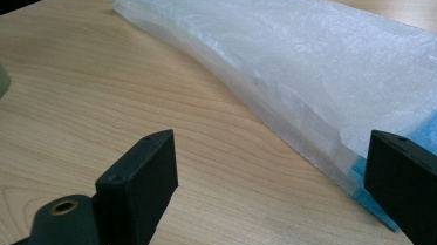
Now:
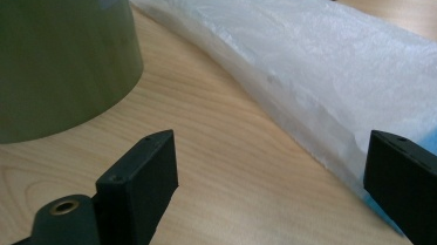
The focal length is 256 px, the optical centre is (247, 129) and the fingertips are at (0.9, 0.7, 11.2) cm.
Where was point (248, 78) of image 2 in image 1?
[236, 82]
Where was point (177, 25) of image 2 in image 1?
[168, 36]
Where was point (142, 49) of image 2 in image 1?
[135, 63]
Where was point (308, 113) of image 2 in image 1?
[294, 112]
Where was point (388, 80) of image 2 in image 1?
[378, 73]
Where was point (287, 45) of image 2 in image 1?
[275, 46]
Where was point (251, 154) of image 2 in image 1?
[241, 158]
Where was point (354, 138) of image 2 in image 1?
[339, 135]
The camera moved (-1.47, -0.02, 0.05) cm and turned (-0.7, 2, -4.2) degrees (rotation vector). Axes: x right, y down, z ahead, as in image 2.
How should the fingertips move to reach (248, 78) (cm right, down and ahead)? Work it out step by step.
Match in image 1: (236, 82)
Lens distortion: small
Without the rotation = (236, 82) rotated by (0.7, -2, 4.2) degrees = (231, 78)
Shift in x = 231 - 248 = -17 px
Pixels from centre = 231 - 247 = -16 px
Depth = (focal length × move right - pixels from centre × move ahead) / shift = (256 × (-1.47) - (-16) × 0.05) / (-17) = (-376.32 - (-0.8)) / (-17) = -375.52 / (-17) = 22.1 cm
Right of the camera = (x - centre x) × depth / focal length = (248 - 247) × 22.1 / 256 = 0.1 cm
Down from the camera = (y - centre y) × depth / focal length = (78 - 129) × 22.1 / 256 = -4.4 cm
Offset = (right, down, depth) - fingertips = (0.1, -4.4, 22.1) - (0.9, 0.7, 11.2) = (-0.8, -5.1, 10.9) cm
If I closed now, would that point be between the fingertips? no
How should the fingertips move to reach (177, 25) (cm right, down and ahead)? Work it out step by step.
Match in image 1: (168, 36)
Lens distortion: small
Without the rotation = (168, 36) rotated by (0.7, -2, 4.2) degrees = (165, 25)
Shift in x = 165 - 177 = -12 px
Pixels from centre = 165 - 247 = -82 px
Depth = (focal length × move right - pixels from centre × move ahead) / shift = (256 × (-1.47) - (-82) × 0.05) / (-12) = (-376.32 - (-4.1)) / (-12) = -372.22 / (-12) = 31.0 cm
Right of the camera ≈ -8.6 cm
Down from the camera ≈ -12.8 cm
Offset = (right, down, depth) - fingertips = (-8.6, -12.8, 31.0) - (0.9, 0.7, 11.2) = (-9.5, -13.5, 19.8) cm
If I closed now, would that point be between the fingertips? no
